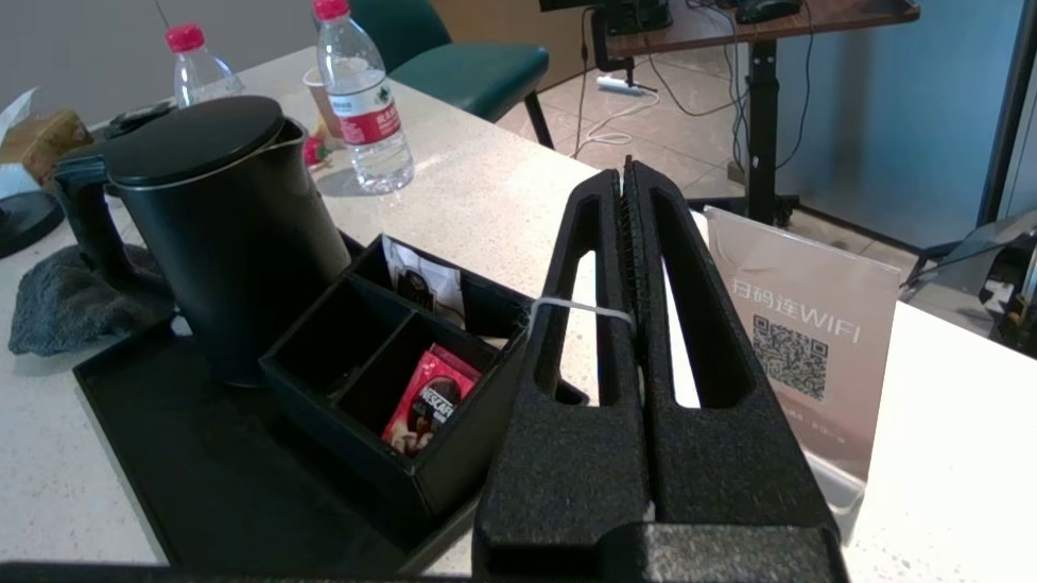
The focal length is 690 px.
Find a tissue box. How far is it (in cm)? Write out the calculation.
Location: (42, 137)
Edges: (3, 136), (40, 187)
Size in pixels = √((40 − 3)² + (187 − 136)²) = 63 px
Physical size ≈ 8.2 cm
Depth = focal length × physical size ÷ size in pixels = 690 × 8.2 ÷ 63 = 89.8 cm
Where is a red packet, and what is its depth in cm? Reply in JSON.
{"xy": [444, 379], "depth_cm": 43.6}
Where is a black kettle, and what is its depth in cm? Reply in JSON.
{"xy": [208, 174], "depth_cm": 44.9}
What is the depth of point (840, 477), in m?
0.39
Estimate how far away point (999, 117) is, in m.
1.36
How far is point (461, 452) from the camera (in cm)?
39.5
